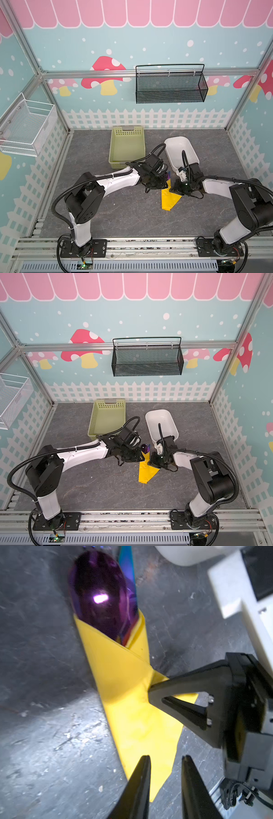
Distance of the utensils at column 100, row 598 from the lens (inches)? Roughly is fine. 4 in
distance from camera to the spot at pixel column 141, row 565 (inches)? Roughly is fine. 5 in
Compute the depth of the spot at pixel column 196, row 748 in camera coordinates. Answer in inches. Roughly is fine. 9 in
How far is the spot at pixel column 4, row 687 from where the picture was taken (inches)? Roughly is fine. 5 in
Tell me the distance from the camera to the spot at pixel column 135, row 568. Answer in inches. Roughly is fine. 5 in
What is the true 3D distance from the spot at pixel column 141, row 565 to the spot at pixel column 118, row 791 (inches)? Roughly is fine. 8 in
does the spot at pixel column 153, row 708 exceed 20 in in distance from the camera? no
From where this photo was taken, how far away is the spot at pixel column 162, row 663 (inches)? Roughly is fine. 6 in
